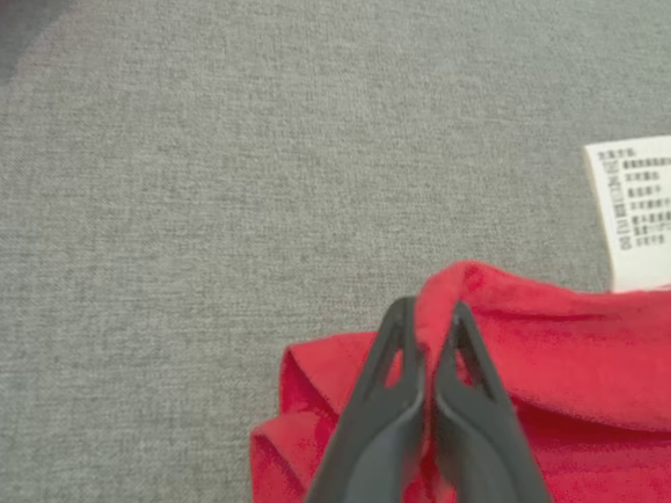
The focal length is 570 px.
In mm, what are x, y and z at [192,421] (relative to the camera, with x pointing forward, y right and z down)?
(147, -36, 43)

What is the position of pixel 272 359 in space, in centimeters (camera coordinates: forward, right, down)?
(15.7, -1.7, 3.0)

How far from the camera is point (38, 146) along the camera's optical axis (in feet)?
0.609

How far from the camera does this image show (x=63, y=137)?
0.188 meters

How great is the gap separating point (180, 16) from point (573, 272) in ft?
0.568

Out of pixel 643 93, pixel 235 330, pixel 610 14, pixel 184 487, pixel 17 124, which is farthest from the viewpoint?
pixel 610 14

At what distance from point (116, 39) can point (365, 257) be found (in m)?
0.122

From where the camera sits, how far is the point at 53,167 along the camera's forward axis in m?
0.182

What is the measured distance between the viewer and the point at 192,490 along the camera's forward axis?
139mm

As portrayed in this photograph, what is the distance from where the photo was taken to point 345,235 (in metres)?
0.181

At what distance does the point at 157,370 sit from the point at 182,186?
6.0 centimetres

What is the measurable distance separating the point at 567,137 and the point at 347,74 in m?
0.090

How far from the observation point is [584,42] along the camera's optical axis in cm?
25.8

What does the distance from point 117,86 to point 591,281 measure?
6.81 inches

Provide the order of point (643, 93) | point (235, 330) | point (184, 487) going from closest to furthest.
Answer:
point (184, 487), point (235, 330), point (643, 93)

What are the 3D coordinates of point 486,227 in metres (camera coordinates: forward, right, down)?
(0.189, 0.052, -0.008)

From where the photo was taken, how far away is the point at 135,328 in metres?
0.158

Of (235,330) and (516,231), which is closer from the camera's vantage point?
(235,330)

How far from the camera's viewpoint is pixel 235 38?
0.224 meters

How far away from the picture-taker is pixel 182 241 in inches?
6.81

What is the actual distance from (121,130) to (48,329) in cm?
7.0

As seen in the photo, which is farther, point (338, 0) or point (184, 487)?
point (338, 0)

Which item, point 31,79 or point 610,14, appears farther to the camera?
point 610,14
